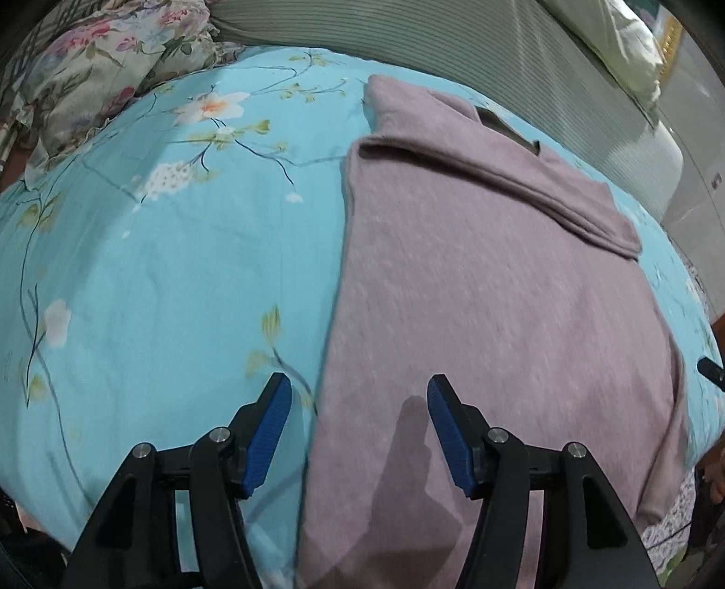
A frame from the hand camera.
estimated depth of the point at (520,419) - 0.125 m.
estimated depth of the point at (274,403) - 0.093 m.
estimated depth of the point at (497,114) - 0.421 m.
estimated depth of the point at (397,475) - 0.100 m.
